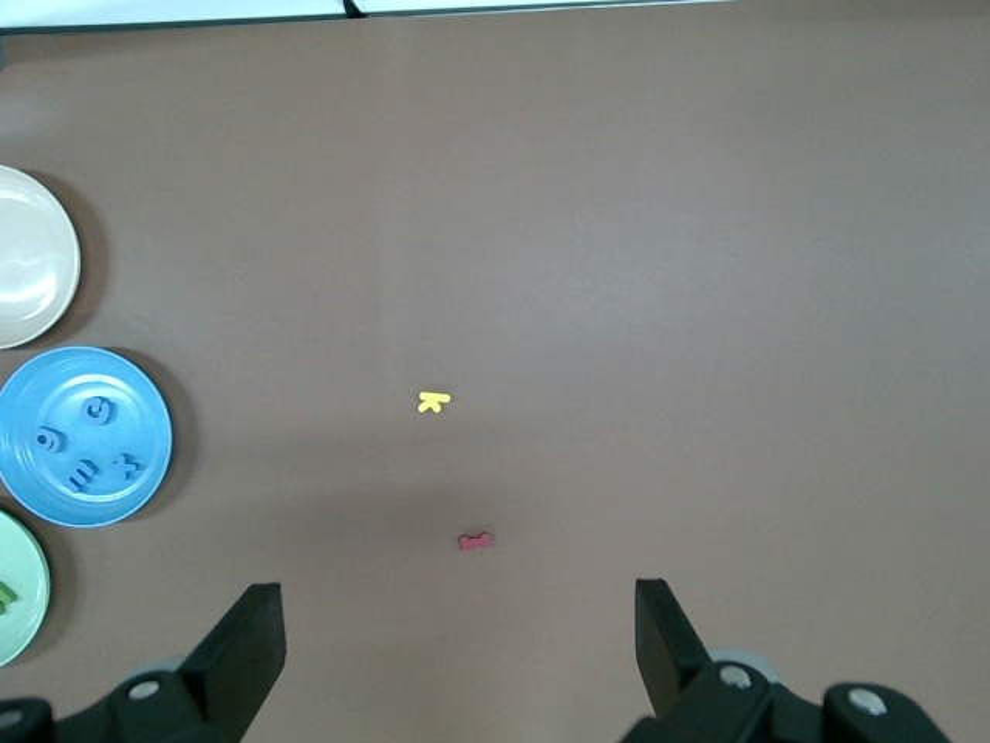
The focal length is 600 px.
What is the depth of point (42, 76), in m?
0.651
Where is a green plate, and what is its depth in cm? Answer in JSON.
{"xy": [25, 581], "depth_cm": 66.3}
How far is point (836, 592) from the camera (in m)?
0.662
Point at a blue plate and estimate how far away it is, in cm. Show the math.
Location: (84, 417)
Edges: (85, 347), (85, 527)
Span in the image = 527 - 347 = 180 px
Physical span ~ 19.7 cm
Distance from the camera = focal length * physical span / span in the image = 600 * 19.7 / 180 = 65.7 cm
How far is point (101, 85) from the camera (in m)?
0.650
